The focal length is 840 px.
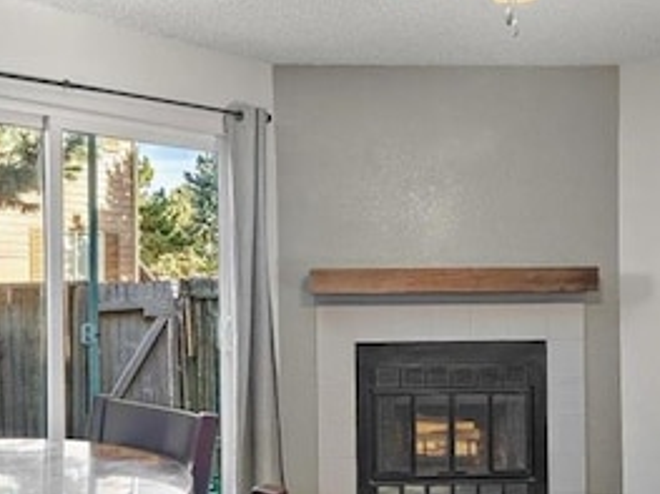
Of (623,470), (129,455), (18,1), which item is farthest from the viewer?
(623,470)

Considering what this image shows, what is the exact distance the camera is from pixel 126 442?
5.58ft

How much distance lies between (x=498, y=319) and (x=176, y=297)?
1.59 meters

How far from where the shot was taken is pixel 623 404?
13.8ft

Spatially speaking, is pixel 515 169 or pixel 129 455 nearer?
pixel 129 455

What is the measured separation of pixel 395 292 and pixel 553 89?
1.34 meters

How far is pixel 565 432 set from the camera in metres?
4.17

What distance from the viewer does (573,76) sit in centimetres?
432

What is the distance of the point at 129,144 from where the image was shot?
400cm

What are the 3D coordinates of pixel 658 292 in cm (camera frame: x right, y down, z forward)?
(167, 23, 412)

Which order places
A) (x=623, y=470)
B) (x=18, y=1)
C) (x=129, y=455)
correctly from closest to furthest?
(x=129, y=455) < (x=18, y=1) < (x=623, y=470)

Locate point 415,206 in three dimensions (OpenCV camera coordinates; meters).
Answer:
(0.45, -0.20, 4.33)

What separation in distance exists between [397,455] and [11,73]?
2.46 metres

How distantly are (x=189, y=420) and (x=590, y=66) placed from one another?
11.2 feet

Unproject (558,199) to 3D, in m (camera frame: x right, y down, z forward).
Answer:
(1.19, -0.24, 4.29)

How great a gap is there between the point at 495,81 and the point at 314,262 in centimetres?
131

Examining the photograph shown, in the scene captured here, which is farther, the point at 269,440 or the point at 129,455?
the point at 269,440

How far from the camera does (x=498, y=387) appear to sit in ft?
13.9

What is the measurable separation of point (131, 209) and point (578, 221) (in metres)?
2.21

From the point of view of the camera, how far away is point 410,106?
4350 mm

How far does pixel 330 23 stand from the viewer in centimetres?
371

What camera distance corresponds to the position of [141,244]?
13.2 feet
